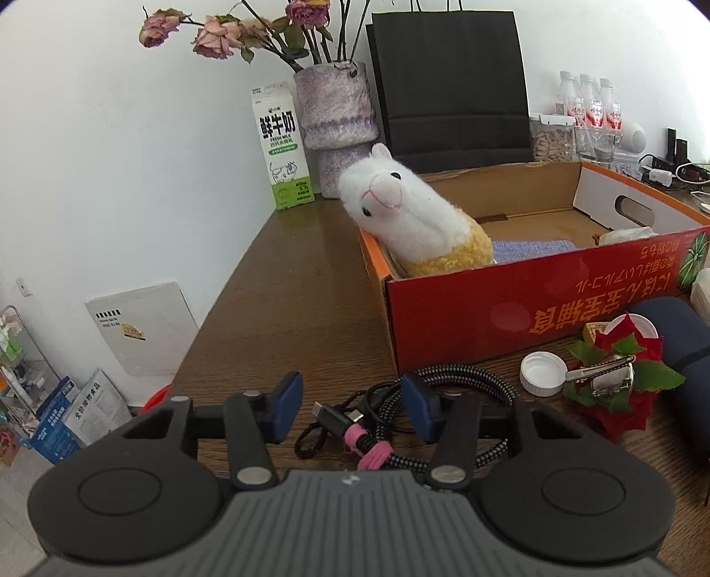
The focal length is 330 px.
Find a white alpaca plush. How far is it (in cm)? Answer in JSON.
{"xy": [430, 235], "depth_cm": 19.4}
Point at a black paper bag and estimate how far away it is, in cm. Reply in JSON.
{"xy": [449, 77], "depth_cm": 44.6}
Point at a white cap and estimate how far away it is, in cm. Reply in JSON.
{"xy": [543, 371], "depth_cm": 17.0}
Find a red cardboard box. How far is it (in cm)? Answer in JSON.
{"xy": [496, 309], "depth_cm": 17.2}
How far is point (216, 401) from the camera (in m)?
0.209
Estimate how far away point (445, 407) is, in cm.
9.7
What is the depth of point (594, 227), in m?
0.329
